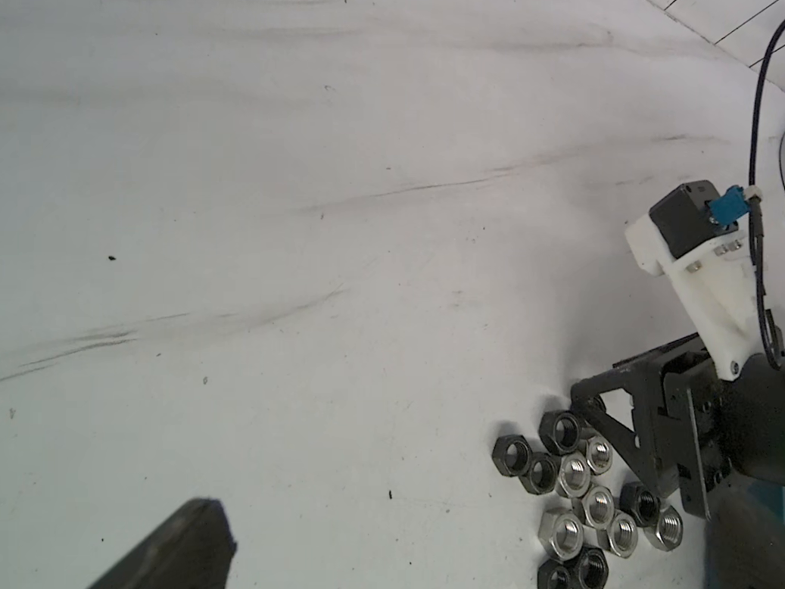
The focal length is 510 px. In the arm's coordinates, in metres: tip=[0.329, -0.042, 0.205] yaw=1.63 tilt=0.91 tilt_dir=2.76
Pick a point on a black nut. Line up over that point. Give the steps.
Black nut: at (512, 450)
Spot straight below the gripper: (265, 450)
Error right in the image ~ 0.145 m
Error up in the image ~ -0.006 m
Image right, in the arm's axes = (cos(yaw), sin(yaw)) = (cos(1.63), sin(1.63)) = (-0.059, 0.998)
Image up, in the arm's axes = (-sin(yaw), cos(yaw)) = (-0.998, -0.059)
Move = error right * image right + error up * image up = 0.145 * (-0.059, 0.998) + (-0.006) * (-0.998, -0.059) = (-0.003, 0.145) m
Goal = tip + move = (0.329, -0.042) + (-0.003, 0.145) = (0.326, 0.103) m
Distance to move = sqrt((-0.003)**2 + 0.145**2) = 0.145 m
Lined up before moving (within 0.02 m)? 0.145 >= 0.02, so no
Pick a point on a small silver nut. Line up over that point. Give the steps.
Small silver nut: at (562, 532)
Spot straight below the gripper: (265, 450)
Error right in the image ~ 0.179 m
Error up in the image ~ -0.051 m
Image right, in the arm's axes = (cos(yaw), sin(yaw)) = (cos(1.63), sin(1.63)) = (-0.059, 0.998)
Image up, in the arm's axes = (-sin(yaw), cos(yaw)) = (-0.998, -0.059)
Move = error right * image right + error up * image up = 0.179 * (-0.059, 0.998) + (-0.051) * (-0.998, -0.059) = (0.040, 0.182) m
Goal = tip + move = (0.329, -0.042) + (0.040, 0.182) = (0.369, 0.140) m
Distance to move = sqrt(0.040**2 + 0.182**2) = 0.186 m
Lined up before moving (within 0.02 m)? 0.186 >= 0.02, so no
